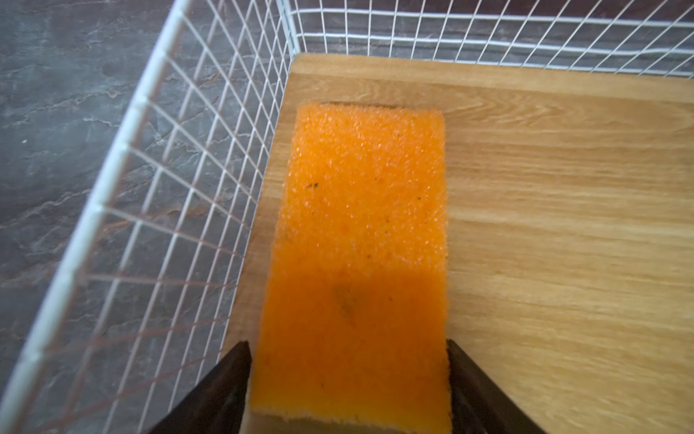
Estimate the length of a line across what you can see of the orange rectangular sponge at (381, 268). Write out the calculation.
Physical size: about 6.5 cm
Edge pixels: (271, 261), (445, 273)
Apparent size = sqrt((445 - 271)^2 + (273 - 261)^2) = 174 px
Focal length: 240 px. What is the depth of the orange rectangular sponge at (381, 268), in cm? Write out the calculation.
Distance = focal length * physical size / apparent size = 240 * 6.5 / 174 = 9.0 cm
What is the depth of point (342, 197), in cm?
9.8
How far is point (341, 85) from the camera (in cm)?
14.2
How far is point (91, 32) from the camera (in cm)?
18.5
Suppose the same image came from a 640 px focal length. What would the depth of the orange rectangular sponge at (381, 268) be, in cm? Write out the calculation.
Distance = focal length * physical size / apparent size = 640 * 6.5 / 174 = 23.9 cm
